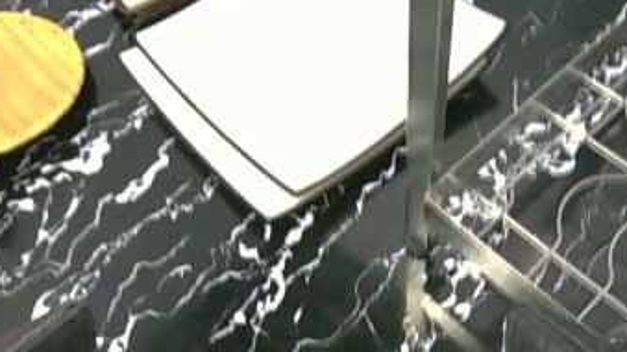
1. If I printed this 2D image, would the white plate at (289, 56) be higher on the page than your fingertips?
Yes
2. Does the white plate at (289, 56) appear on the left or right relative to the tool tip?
Left
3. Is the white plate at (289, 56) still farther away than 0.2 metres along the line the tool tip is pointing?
Yes
